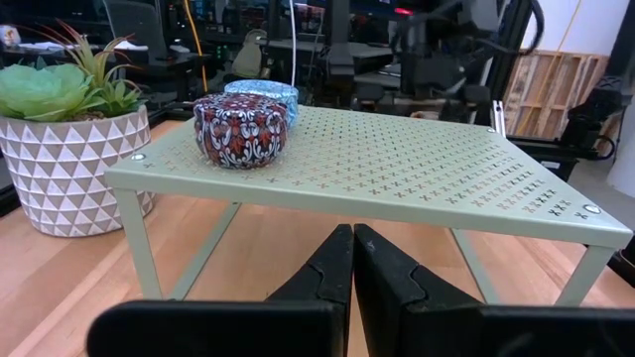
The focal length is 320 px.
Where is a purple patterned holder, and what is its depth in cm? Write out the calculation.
Location: (241, 123)
Endpoints: (195, 130), (286, 130)
Size in the image = 286 − 195 = 91 px
Real size ≈ 5.4 cm
Depth = focal length × real size ÷ size in the image = 320 × 5.4 ÷ 91 = 19.0 cm
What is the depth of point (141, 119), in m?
0.331
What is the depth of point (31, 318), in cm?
24.5
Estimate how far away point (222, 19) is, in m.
2.548
